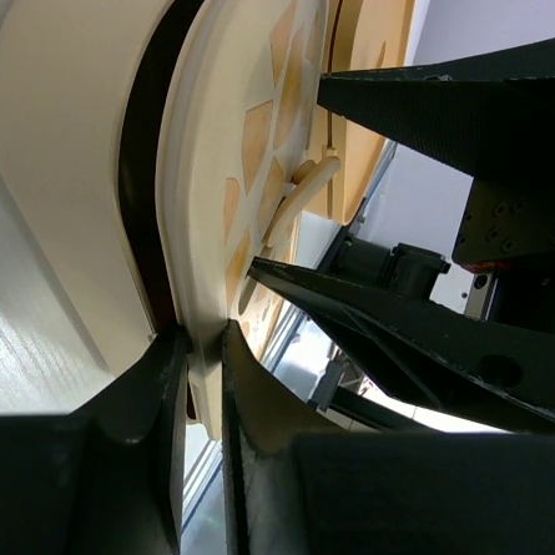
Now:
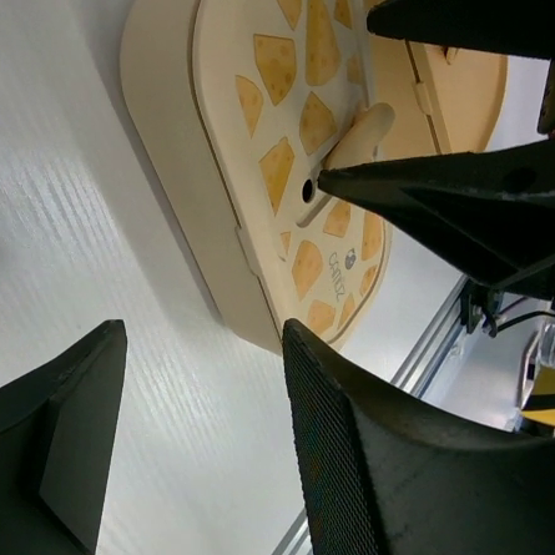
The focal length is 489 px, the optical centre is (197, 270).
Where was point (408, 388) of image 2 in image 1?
[267, 359]
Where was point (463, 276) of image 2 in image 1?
[323, 249]
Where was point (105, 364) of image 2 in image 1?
on the gripper
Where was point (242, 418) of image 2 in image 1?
hidden
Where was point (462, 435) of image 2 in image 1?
on the gripper
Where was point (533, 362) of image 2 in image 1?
hidden
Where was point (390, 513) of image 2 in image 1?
on the gripper
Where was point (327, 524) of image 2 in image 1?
on the gripper
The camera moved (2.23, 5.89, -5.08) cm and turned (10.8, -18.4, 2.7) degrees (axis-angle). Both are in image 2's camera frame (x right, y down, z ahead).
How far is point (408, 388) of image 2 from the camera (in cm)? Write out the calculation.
Same point in image 1: (267, 359)
Lens distortion: small
Corrected for the turn = (267, 359) rotated by (-10.8, 18.4, -2.7) degrees = (459, 468)
Parallax in y = 468 - 388 = 80 px
Pixels from centre = 468 - 270 = 198 px
Depth = (focal length * move down - pixels from centre * move ahead) / parallax = (489 * 5.89 - 198 * (-5.08)) / 80 = (2880.21 - (-1005.84)) / 80 = 3886.05 / 80 = 48.6 cm
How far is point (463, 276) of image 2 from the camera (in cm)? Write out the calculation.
Same point in image 1: (323, 249)
Lens distortion: small
Corrected for the turn = (323, 249) rotated by (-10.8, 18.4, -2.7) degrees = (516, 335)
Parallax in y = 335 - 276 = 59 px
Pixels from centre = 335 - 270 = 65 px
Depth = (focal length * move down - pixels from centre * move ahead) / parallax = (489 * 5.89 - 65 * (-5.08)) / 59 = (2880.21 - (-330.2)) / 59 = 3210.41 / 59 = 54.4 cm
